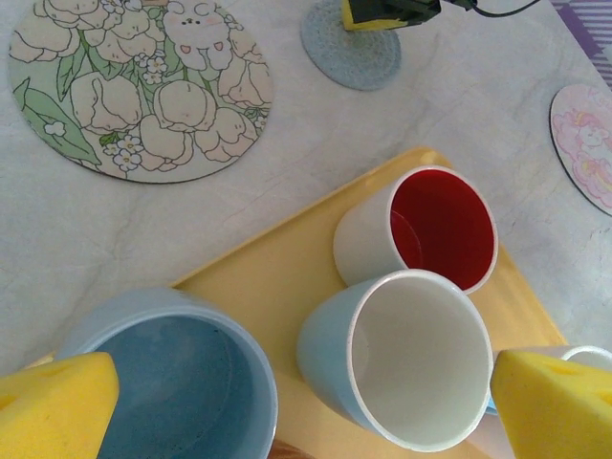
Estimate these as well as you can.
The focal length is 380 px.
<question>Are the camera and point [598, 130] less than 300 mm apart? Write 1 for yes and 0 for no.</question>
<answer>0</answer>
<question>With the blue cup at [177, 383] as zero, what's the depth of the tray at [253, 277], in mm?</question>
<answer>41</answer>
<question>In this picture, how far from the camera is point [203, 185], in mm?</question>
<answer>272</answer>
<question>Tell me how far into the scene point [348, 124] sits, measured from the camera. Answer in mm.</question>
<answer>333</answer>
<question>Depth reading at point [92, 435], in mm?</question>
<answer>84</answer>
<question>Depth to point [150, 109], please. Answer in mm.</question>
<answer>272</answer>
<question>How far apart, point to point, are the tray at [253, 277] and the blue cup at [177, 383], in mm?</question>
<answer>81</answer>
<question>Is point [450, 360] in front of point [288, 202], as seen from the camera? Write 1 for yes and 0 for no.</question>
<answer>1</answer>
